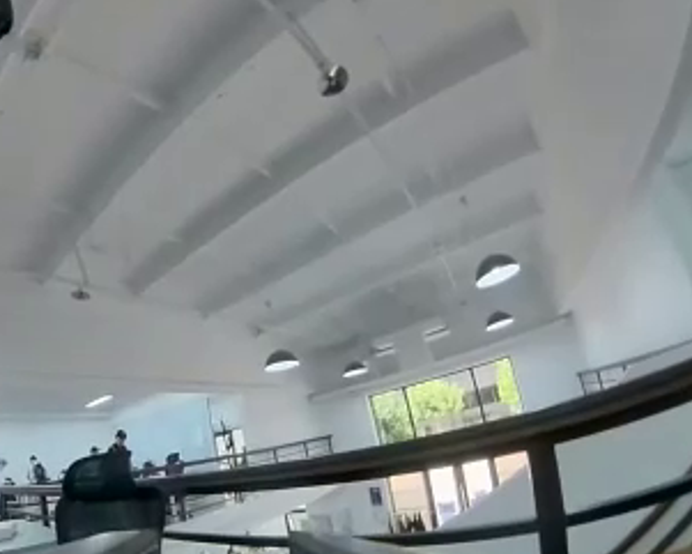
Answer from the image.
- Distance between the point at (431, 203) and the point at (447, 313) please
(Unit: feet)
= 8
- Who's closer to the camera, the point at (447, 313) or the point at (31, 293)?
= point at (31, 293)
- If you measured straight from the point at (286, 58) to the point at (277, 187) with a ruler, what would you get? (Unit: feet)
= 5
